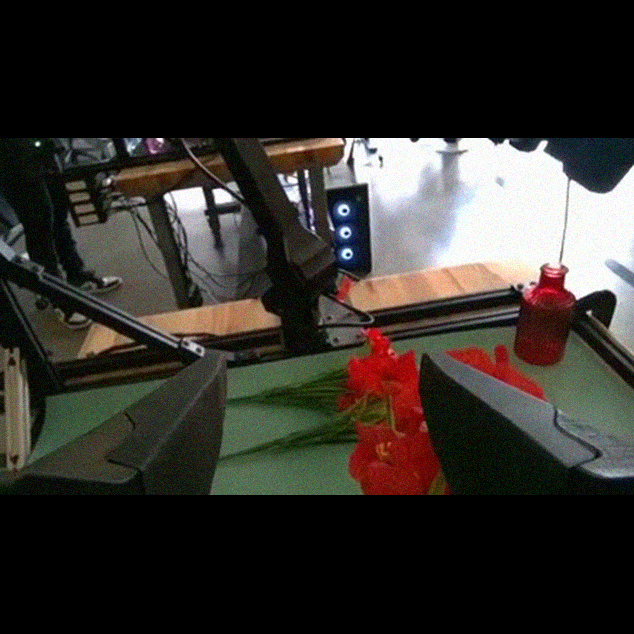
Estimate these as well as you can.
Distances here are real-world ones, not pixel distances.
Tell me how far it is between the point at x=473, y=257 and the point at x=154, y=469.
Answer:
It's about 102.3 in.
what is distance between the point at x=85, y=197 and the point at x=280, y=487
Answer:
Just about 58.6 in.
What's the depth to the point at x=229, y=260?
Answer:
The point at x=229, y=260 sits about 101.2 in away.
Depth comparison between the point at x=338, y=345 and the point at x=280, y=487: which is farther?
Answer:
I think the point at x=338, y=345.
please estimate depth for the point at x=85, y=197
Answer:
62.7 in.
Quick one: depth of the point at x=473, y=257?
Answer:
It's 98.1 in away.
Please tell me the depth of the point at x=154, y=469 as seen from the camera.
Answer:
That's 2.4 in.
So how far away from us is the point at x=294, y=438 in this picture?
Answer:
About 21.1 in from the camera.
